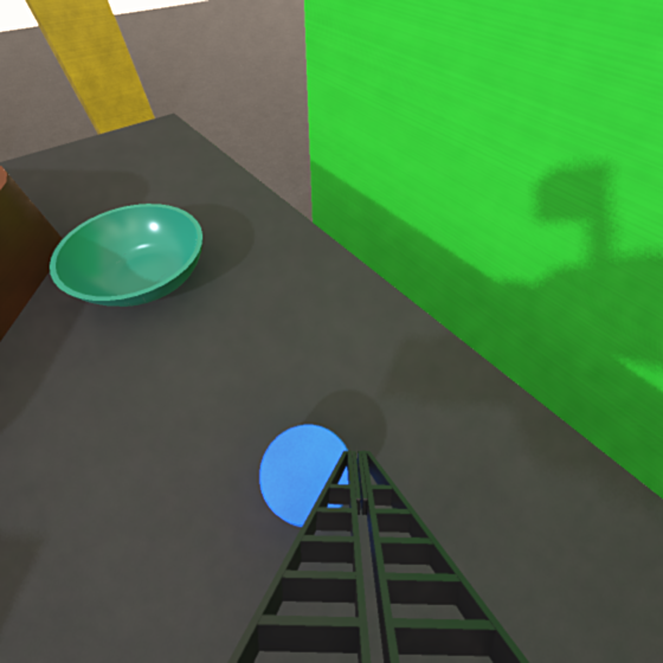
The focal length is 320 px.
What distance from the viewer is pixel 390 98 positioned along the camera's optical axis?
0.37 meters

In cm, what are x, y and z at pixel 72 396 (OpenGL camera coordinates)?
(-13.8, -3.5, -17.0)

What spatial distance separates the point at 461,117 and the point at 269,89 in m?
2.44

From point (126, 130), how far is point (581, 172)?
0.44 m

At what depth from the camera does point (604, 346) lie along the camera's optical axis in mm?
330

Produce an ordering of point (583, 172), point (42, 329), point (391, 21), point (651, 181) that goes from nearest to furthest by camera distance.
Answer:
point (42, 329)
point (651, 181)
point (583, 172)
point (391, 21)

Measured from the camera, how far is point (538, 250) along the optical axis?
0.33 m

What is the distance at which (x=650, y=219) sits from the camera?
25.0cm

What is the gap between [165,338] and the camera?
7.53 inches

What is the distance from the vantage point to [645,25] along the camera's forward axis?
202mm

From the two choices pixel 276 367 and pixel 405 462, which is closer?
pixel 405 462

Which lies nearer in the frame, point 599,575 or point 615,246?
point 599,575

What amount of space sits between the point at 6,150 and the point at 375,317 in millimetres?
2466

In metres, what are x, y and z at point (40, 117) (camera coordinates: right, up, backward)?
(-1.733, 1.275, -1.891)

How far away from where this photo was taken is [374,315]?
20.4 centimetres

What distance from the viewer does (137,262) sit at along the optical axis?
0.725 ft

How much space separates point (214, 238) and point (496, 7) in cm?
29.0

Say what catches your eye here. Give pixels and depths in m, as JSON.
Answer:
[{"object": "cylinder", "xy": [300, 470], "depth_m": 0.132}, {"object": "bowl", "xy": [128, 255], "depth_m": 0.224}]
